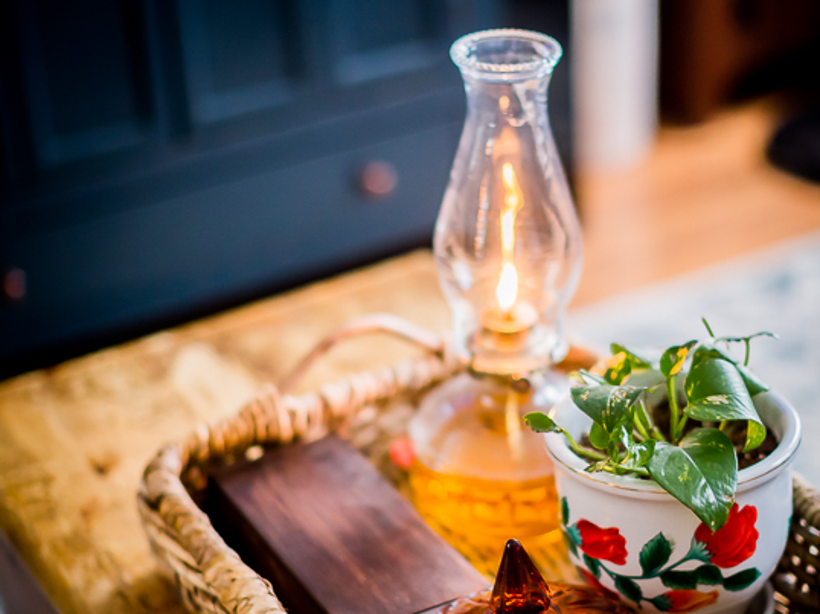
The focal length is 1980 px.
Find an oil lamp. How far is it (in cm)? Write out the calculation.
Location: (497, 303)
Opposite edges: (483, 569), (515, 29)
Size in the image = √((515 - 483)² + (569 - 29)²) = 541 px
True size ≈ 31.2 cm
Depth = focal length × true size / size in the image = 1980 × 31.2 / 541 = 114.2 cm
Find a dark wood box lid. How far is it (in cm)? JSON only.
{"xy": [339, 547], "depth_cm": 108.6}
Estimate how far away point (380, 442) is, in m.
1.268
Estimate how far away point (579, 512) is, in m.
1.022
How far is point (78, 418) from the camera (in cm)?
136.8
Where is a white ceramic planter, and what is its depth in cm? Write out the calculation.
Location: (650, 514)
Opposite edges: (564, 532), (787, 529)
Size in the image = √((787 - 564)² + (532 - 529)²) = 223 px
True size ≈ 11.3 cm
Depth = focal length × true size / size in the image = 1980 × 11.3 / 223 = 100.3 cm
